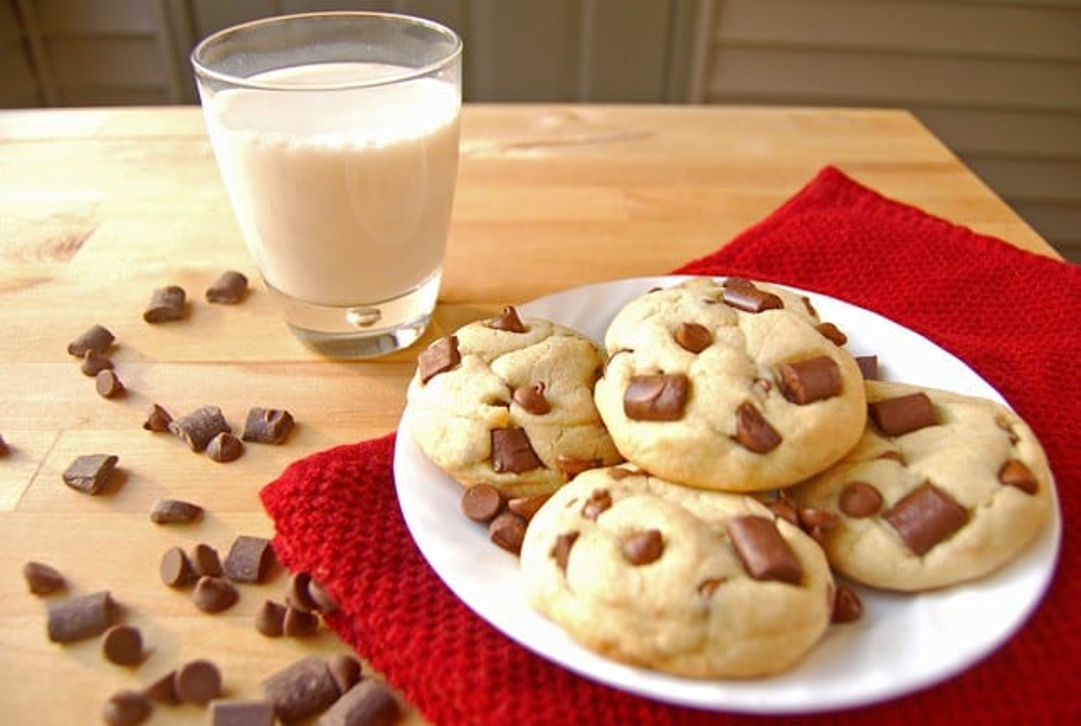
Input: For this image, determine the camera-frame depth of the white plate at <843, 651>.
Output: 36.2 centimeters
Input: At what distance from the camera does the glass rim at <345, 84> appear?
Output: 46.3 centimeters
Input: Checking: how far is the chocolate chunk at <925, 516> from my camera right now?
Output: 38.5 centimeters
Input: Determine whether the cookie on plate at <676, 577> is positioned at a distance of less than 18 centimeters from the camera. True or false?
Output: False
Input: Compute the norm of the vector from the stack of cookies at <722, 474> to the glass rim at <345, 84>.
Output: 17.7 centimeters
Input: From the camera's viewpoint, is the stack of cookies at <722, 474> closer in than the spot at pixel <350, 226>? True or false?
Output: True
